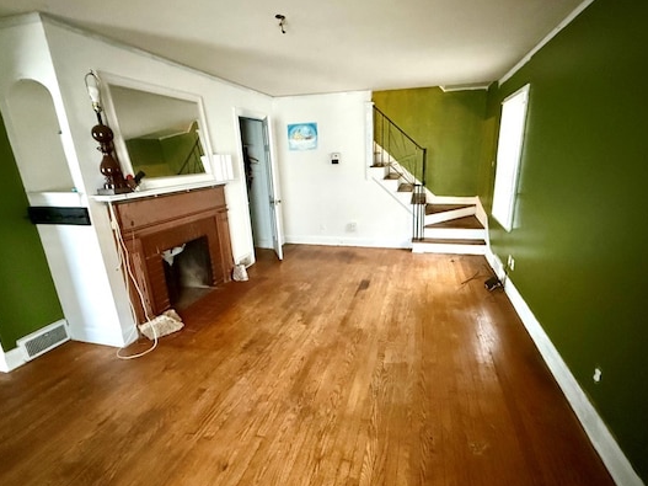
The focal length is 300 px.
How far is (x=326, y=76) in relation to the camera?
12.6ft

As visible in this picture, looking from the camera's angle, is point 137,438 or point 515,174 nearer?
point 137,438

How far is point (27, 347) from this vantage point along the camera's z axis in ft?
8.69

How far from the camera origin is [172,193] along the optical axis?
10.5ft

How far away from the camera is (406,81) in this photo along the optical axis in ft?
13.7

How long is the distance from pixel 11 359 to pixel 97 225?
1.21 metres

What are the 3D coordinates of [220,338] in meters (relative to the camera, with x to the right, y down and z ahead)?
(-0.90, 0.85, 2.79)

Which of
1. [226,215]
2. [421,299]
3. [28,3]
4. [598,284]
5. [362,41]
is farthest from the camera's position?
[226,215]

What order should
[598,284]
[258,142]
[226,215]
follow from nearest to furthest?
[598,284]
[226,215]
[258,142]

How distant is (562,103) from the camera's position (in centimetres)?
211

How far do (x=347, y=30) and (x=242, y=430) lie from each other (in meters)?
2.91

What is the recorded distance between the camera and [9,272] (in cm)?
258

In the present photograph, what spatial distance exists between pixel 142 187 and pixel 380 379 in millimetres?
2599

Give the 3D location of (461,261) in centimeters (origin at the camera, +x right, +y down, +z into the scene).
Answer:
(205, 27, 433)

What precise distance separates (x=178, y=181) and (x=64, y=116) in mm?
1048

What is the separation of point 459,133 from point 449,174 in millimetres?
696

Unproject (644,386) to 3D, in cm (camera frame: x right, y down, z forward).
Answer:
(140, 63, 122)

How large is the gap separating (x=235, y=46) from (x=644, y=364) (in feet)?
11.4

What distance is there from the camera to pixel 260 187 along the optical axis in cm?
511

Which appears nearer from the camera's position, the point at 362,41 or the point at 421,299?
the point at 362,41

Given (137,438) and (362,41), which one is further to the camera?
(362,41)

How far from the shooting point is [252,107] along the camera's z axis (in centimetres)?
453

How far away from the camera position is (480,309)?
3011 millimetres
